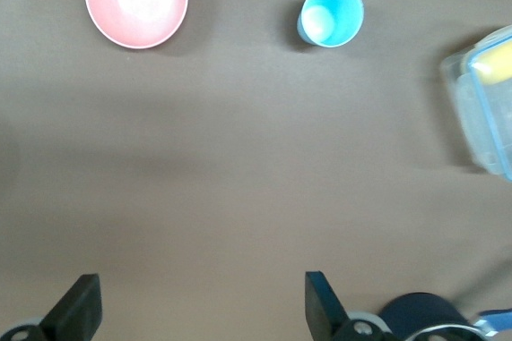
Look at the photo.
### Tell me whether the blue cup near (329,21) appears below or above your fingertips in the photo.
above

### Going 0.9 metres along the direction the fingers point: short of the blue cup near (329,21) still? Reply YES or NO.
NO

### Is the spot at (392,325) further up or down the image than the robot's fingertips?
down

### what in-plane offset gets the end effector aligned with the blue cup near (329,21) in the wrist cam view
right 0.162 metres / up 0.207 metres

